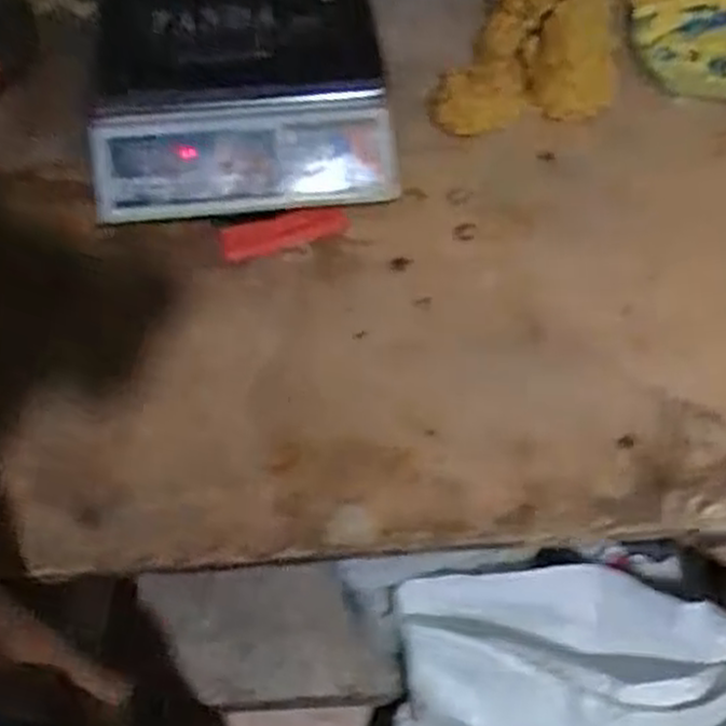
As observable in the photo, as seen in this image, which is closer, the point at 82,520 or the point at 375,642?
the point at 82,520

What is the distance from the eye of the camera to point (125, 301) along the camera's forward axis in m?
0.925

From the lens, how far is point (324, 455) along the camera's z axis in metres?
0.815

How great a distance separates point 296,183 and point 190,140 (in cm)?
12.4

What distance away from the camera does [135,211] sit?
952 mm

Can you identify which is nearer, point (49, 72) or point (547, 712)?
point (547, 712)

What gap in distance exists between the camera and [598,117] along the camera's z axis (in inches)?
42.62

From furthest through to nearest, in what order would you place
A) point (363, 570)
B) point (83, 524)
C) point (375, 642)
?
point (375, 642)
point (363, 570)
point (83, 524)

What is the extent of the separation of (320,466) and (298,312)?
0.653 ft

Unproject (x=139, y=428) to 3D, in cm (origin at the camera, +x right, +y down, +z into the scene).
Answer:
(-21.1, 6.2, 81.4)

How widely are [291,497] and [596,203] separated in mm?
556

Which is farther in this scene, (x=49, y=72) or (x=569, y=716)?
(x=49, y=72)

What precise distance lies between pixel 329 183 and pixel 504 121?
0.267 meters

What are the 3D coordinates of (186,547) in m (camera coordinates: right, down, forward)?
(-0.155, 0.162, 0.753)

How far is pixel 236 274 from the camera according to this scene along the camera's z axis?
0.936 metres

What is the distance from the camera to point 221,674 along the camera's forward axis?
1.266 meters

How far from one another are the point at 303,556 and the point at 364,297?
0.310 meters

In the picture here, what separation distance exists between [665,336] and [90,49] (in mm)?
806

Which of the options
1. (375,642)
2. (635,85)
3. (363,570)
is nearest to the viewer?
(363,570)

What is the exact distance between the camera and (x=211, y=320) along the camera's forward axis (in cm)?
91.4

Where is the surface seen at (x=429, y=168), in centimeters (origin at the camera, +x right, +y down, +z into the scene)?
(8.9, -25.9, 113.9)

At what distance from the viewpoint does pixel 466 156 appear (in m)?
1.124

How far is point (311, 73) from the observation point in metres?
1.012
